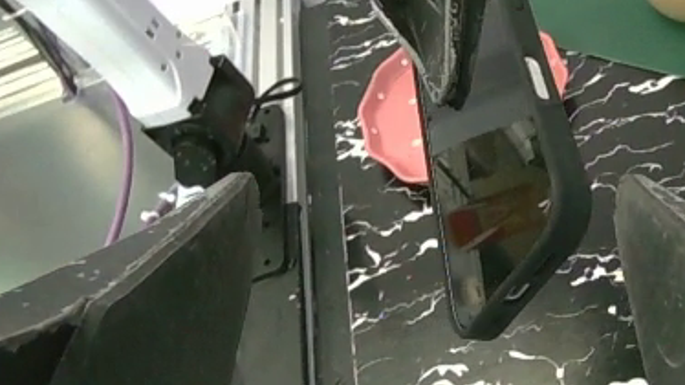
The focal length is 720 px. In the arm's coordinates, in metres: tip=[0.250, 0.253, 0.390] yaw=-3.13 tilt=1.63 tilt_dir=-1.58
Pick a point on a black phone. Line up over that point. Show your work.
Black phone: at (508, 180)
Where the gripper would land: below the picture
Offset right in the picture ≈ 0.006 m
Offset up in the picture ≈ 0.040 m
Picture right, in the arm's axes = (cos(yaw), sin(yaw)) = (cos(-3.13), sin(-3.13)) = (-1.000, -0.012)
Picture up, in the arm's axes = (-sin(yaw), cos(yaw)) = (0.012, -1.000)
Move = offset right · picture right + offset up · picture up = 0.006 · (-1.000, -0.012) + 0.040 · (0.012, -1.000) = (-0.006, -0.040) m
New position = tip + move = (0.250, 0.253) + (-0.006, -0.040) = (0.244, 0.213) m
Length of the move = √((-0.006)² + (-0.040)²) = 0.040 m
Lined up to begin with (within 0.02 m)? 0.040 ≥ 0.02, so no
